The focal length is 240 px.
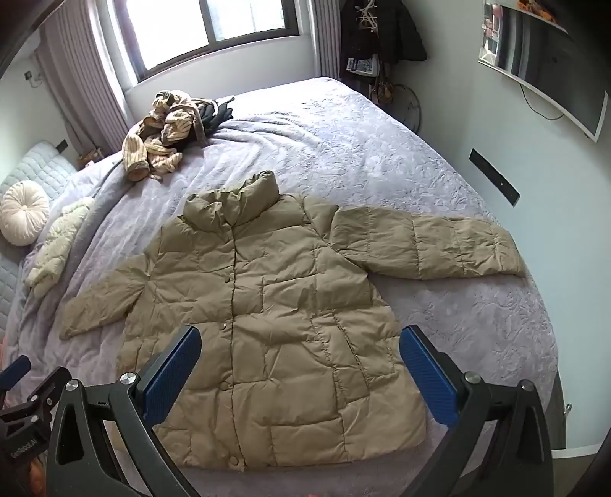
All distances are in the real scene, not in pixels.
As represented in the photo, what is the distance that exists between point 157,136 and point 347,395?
1.203 metres

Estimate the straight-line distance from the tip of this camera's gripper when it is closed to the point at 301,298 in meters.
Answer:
0.266

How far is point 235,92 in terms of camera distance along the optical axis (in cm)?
151.4

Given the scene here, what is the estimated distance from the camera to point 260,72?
4.687 feet

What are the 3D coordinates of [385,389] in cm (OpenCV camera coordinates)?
(12.6, 18.8, 28.6)

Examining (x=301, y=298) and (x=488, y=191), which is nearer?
(x=301, y=298)

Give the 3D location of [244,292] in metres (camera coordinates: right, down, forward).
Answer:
(-0.098, 0.059, 0.417)

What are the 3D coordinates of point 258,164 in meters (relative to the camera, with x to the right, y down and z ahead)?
(-0.129, -0.305, 0.700)

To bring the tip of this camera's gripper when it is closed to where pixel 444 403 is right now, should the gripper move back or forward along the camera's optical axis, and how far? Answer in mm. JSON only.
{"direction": "back", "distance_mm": 68}

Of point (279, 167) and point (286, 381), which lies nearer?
point (286, 381)

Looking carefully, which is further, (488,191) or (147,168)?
(488,191)

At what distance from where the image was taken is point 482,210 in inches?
18.34

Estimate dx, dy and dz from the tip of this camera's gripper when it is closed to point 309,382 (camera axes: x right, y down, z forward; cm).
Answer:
(1.4, 14.0, 17.8)

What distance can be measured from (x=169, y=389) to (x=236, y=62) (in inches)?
81.86

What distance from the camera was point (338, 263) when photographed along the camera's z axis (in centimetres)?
42.2

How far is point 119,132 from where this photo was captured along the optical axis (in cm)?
132.1

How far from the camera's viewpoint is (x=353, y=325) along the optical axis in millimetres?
356

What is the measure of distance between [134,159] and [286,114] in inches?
27.64

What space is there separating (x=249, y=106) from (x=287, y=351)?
1.211 metres

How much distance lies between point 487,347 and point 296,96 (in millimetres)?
1321

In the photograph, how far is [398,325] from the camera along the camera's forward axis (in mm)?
353

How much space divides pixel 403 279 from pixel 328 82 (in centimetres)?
131.9

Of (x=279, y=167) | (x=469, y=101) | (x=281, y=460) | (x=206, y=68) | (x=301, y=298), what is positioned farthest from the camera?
(x=206, y=68)

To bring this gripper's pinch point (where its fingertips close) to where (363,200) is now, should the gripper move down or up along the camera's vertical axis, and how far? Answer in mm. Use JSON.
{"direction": "up", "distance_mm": 179}

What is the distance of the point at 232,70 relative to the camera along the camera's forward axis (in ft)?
4.471

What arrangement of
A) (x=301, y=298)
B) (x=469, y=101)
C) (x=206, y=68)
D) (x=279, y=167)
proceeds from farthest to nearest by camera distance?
(x=206, y=68) → (x=469, y=101) → (x=279, y=167) → (x=301, y=298)

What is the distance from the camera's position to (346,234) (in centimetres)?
45.3
